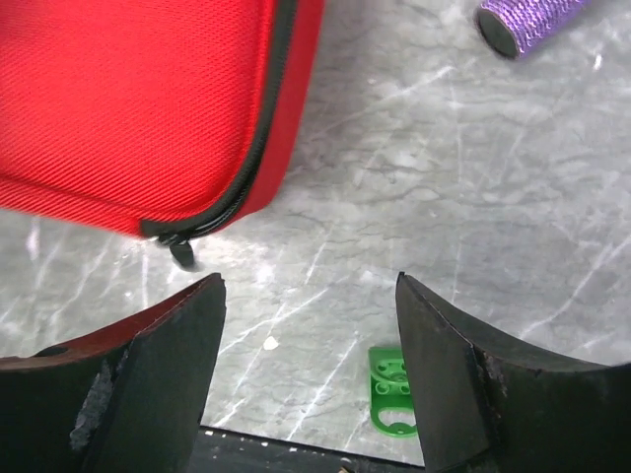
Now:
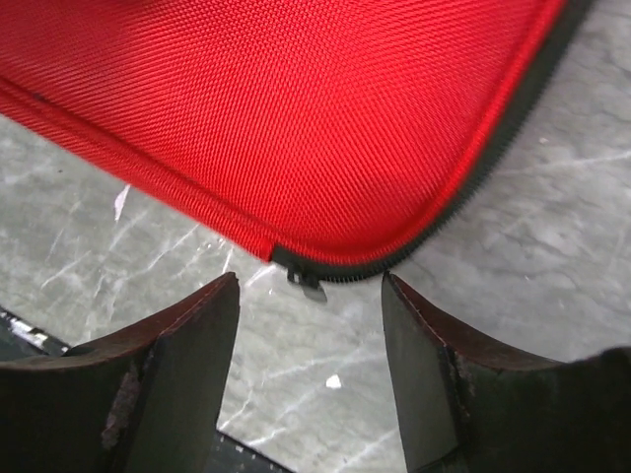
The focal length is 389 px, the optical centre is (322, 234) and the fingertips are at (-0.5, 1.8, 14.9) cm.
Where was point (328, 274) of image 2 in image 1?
[190, 227]
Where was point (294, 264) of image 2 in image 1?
[161, 232]
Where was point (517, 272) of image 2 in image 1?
[387, 197]
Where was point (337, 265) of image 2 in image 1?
[191, 218]
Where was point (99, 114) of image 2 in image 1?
out of view
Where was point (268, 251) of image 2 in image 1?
[138, 228]
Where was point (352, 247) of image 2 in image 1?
[200, 199]
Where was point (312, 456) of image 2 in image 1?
[274, 417]
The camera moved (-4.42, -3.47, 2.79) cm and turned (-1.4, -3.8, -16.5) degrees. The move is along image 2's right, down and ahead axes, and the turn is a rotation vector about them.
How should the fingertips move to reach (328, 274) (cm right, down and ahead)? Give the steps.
In image 1: (190, 227)
Lens distortion: small
With the camera's turn undone = (190, 227) rotated by (1.4, 3.8, 16.5) degrees = (226, 185)
Parallax in x = 226 - 328 = -102 px
Pixels from centre = 226 - 322 = -96 px
Depth = (focal length · move right - pixels from centre · move ahead) / parallax = (389 · (-4.42) - (-96) · 2.79) / (-102) = (-1719.38 - (-267.84)) / (-102) = -1451.54 / (-102) = 14.2 cm
Right of the camera = (x - centre x) · depth / focal length = (328 - 322) · 14.2 / 389 = 0.2 cm
Down from the camera = (y - centre y) · depth / focal length = (274 - 234) · 14.2 / 389 = 1.5 cm
From the fingertips = (right, down, depth) - fingertips = (0.2, 1.5, 14.2) - (-0.5, 1.8, 14.9) = (0.7, -0.3, -0.7) cm
Would closing now pinch that exact spot? yes
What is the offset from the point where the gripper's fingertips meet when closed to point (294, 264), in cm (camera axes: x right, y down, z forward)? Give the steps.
In image 1: (161, 232)
Lens distortion: small
With the camera's turn undone = (161, 232) rotated by (1.4, 3.8, 16.5) degrees = (198, 182)
Parallax in x = 198 - 294 = -96 px
Pixels from centre = 198 - 322 = -124 px
Depth = (focal length · move right - pixels from centre · move ahead) / parallax = (389 · (-4.42) - (-124) · 2.79) / (-96) = (-1719.38 - (-345.96)) / (-96) = -1373.42 / (-96) = 14.3 cm
Right of the camera = (x - centre x) · depth / focal length = (294 - 322) · 14.3 / 389 = -1.0 cm
Down from the camera = (y - centre y) · depth / focal length = (264 - 234) · 14.3 / 389 = 1.1 cm
From the fingertips = (right, down, depth) - fingertips = (-1.0, 1.1, 14.3) - (-0.5, 1.8, 14.9) = (-0.5, -0.7, -0.6) cm
Would closing now pinch that exact spot? yes
